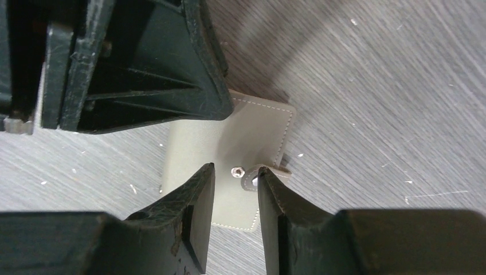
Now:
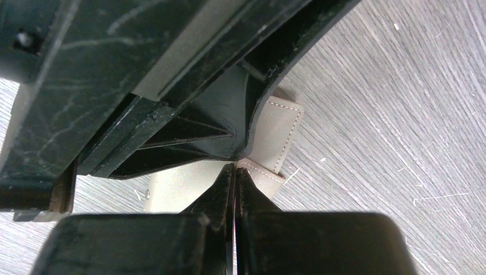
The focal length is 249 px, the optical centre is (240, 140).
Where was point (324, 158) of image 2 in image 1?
[301, 154]
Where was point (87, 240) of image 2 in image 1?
on the gripper
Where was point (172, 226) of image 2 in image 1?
on the gripper
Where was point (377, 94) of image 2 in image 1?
[346, 88]
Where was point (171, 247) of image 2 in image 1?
on the gripper
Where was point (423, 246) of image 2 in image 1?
hidden
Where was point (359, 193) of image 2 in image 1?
[343, 190]
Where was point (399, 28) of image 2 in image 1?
[357, 23]
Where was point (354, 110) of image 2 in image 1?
[325, 106]
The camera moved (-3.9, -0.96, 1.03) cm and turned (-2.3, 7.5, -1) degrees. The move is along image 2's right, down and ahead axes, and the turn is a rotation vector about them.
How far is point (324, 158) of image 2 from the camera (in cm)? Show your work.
In image 1: (301, 154)
Lens distortion: small
With the camera's turn undone = (301, 154) rotated by (2.3, -7.5, 1) degrees = (267, 145)
Parallax in x = 267 − 324 = -57 px
Pixels from centre = 267 − 240 = 27 px
Depth = (focal length × move right − pixels from centre × move ahead) ÷ parallax = (249 × (-3.9) − 27 × 1.03) ÷ (-57) = (-971.1 − 27.81) ÷ (-57) = -998.91 ÷ (-57) = 17.5 cm
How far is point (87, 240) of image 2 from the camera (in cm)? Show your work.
In image 1: it moves with the camera, so can't triangulate
Depth ≈ 3.1 cm
